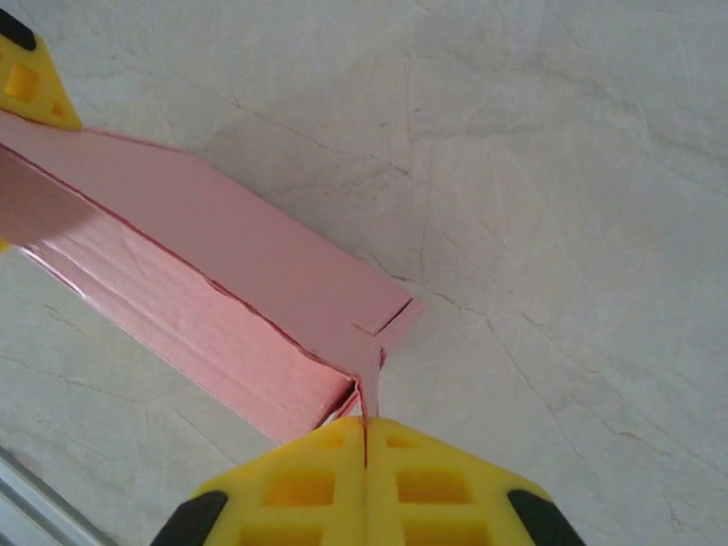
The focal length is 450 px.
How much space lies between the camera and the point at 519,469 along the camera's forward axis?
0.767 feet

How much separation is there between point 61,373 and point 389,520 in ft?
0.909

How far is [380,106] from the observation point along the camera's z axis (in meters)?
0.227

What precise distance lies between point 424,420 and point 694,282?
0.149 m

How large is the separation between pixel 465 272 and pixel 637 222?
86 mm

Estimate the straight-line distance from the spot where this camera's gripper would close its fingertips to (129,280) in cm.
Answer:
8.5

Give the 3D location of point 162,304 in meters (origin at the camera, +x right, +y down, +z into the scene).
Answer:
(-0.057, 0.009, 0.128)

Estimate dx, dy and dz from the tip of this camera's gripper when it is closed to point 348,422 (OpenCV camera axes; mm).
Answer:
(-3, -6, -6)

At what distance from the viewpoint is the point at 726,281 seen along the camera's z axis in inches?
8.38

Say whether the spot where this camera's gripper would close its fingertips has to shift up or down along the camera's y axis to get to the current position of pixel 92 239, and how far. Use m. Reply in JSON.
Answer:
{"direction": "up", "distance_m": 0.045}

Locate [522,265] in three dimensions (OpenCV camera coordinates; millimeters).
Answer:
(83, -4, 225)

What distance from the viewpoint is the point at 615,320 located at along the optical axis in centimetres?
22.1

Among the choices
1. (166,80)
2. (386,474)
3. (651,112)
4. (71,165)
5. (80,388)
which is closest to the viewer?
(386,474)

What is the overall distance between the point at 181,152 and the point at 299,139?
0.197 feet

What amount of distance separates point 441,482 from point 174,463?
0.237 metres

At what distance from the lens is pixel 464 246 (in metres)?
0.228

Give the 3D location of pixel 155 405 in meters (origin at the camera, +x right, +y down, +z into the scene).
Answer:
(-0.118, 0.076, 0.258)

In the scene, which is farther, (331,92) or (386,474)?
(331,92)

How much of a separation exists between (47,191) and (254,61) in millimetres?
141

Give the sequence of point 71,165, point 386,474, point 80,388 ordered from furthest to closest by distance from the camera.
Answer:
point 80,388
point 71,165
point 386,474

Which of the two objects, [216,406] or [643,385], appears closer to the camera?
[643,385]

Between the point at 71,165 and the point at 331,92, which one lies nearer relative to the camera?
the point at 71,165

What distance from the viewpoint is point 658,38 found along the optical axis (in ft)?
0.681

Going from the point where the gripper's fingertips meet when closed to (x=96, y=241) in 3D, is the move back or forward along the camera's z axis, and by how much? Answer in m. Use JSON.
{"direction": "forward", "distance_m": 0.036}

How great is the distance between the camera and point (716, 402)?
0.716ft

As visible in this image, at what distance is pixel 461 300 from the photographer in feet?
0.755

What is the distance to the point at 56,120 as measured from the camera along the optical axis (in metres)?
0.155
